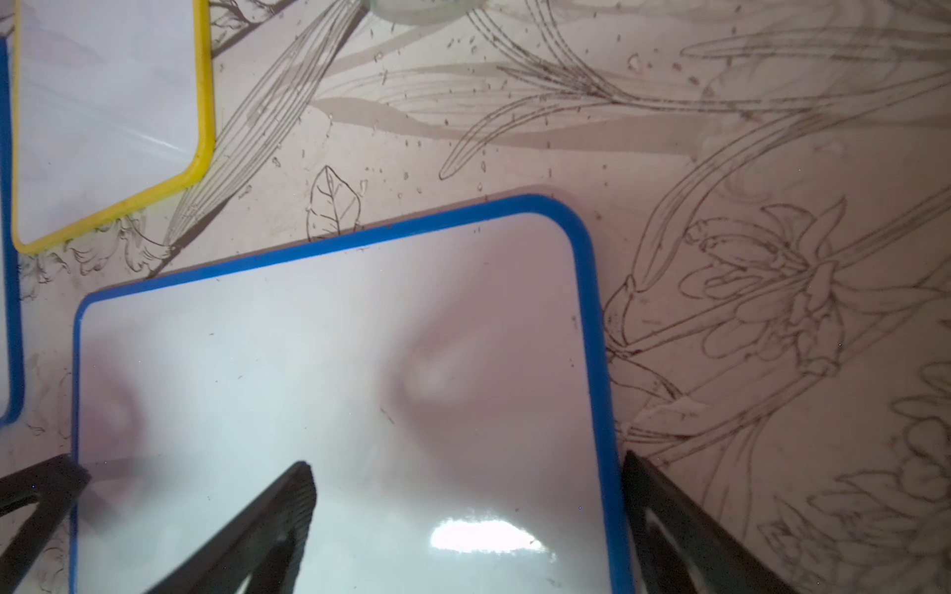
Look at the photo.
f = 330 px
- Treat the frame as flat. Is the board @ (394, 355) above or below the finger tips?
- Above
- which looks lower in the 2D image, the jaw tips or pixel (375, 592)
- Pixel (375, 592)
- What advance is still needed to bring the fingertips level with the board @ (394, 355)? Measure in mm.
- 42 millimeters
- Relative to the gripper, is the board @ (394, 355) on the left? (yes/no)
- Yes
